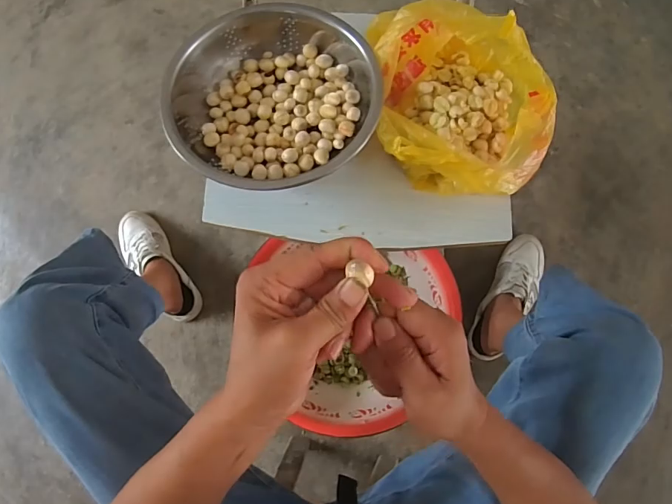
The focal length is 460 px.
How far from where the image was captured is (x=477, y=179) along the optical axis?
412 mm

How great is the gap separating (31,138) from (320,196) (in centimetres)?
79.6

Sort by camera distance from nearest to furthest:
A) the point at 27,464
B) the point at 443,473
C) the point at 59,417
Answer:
the point at 59,417 < the point at 443,473 < the point at 27,464

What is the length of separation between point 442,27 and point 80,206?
2.480 feet

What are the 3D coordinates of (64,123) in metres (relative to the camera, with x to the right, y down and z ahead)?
(-0.578, -0.310, 0.855)

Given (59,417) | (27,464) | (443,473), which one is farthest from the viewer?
(27,464)

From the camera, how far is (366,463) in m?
0.733

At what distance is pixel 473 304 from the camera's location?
0.760 meters

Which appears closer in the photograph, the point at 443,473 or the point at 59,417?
the point at 59,417

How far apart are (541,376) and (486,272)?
0.400 m

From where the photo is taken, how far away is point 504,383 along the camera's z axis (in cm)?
44.2

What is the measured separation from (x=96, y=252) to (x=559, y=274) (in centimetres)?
61.3

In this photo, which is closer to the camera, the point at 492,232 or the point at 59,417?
the point at 59,417

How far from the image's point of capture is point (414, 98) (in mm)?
453

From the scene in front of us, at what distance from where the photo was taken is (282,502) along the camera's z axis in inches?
16.83

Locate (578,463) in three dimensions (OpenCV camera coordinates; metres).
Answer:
(0.224, 0.172, 0.332)

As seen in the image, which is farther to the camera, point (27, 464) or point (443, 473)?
point (27, 464)

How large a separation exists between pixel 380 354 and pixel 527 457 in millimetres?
142

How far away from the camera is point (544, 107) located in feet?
1.328

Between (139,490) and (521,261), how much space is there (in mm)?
679

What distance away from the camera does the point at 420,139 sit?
417 millimetres

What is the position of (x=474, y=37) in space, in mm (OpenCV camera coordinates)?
(138, -206, 387)

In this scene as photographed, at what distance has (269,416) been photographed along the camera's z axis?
24.9 centimetres
